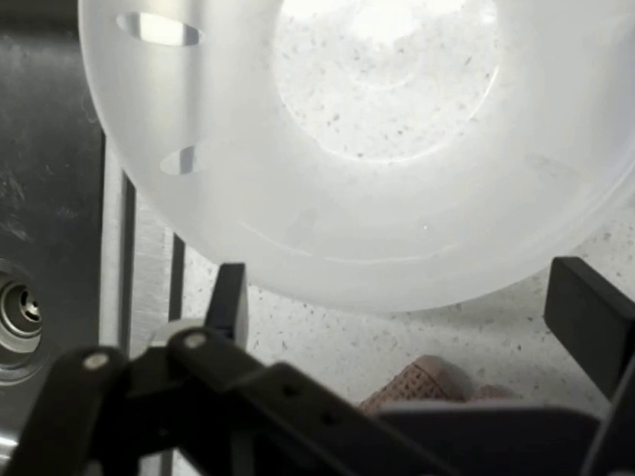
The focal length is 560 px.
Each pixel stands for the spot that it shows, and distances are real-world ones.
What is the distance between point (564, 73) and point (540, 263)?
0.317 ft

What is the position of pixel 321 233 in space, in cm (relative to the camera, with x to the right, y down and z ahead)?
(0.2, -0.2, 24.4)

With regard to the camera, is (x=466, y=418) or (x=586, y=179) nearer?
(x=466, y=418)

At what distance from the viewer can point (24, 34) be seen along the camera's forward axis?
417 millimetres

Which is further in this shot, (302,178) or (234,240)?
(302,178)

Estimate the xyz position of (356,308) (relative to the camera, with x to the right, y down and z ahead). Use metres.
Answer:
(0.013, 0.025, 0.196)

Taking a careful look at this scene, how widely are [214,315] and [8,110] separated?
0.40 metres

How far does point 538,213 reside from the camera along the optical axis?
19.7 cm

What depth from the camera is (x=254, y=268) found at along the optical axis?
20.2 cm

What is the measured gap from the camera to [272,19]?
265 millimetres

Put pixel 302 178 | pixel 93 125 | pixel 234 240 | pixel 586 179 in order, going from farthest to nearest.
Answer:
1. pixel 93 125
2. pixel 302 178
3. pixel 234 240
4. pixel 586 179

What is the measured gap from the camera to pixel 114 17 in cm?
20.7

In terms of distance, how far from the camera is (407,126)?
0.26 meters

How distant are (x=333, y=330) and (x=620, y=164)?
15.8 cm

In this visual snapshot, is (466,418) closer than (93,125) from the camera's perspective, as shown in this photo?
Yes

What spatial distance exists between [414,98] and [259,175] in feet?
0.27

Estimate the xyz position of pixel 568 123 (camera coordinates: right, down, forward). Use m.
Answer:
(0.096, -0.044, 0.217)

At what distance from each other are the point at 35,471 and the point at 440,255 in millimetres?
162

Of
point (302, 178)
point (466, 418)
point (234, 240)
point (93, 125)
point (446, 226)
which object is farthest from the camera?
point (93, 125)

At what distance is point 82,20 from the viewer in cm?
19.3

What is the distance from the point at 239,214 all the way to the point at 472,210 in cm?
9.6

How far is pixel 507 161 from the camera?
0.795 ft

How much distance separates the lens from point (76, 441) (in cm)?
8.4
